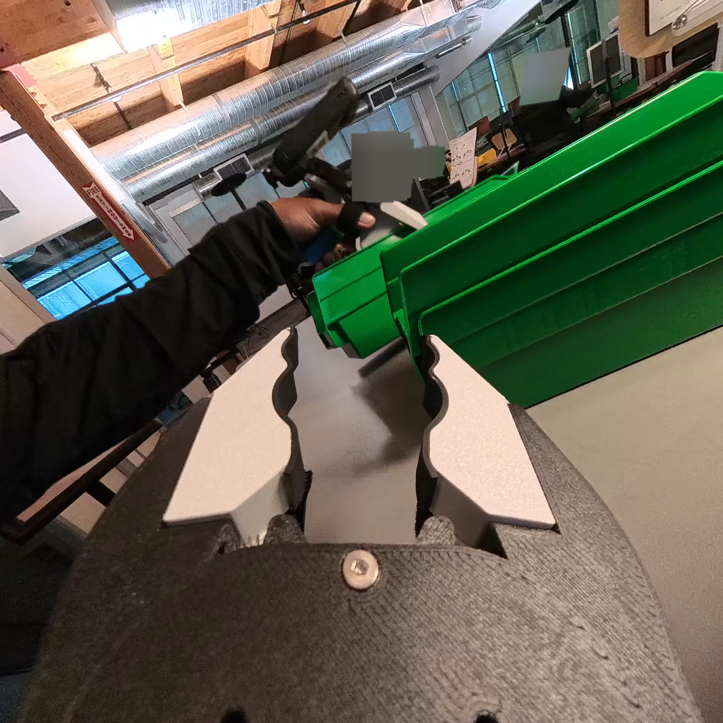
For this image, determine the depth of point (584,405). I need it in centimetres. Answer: 19 cm
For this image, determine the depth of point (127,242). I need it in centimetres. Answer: 245 cm
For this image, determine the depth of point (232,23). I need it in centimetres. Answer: 338 cm
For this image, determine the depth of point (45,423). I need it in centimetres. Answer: 25 cm
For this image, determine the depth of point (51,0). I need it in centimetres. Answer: 201 cm
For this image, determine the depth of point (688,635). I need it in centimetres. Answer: 10 cm
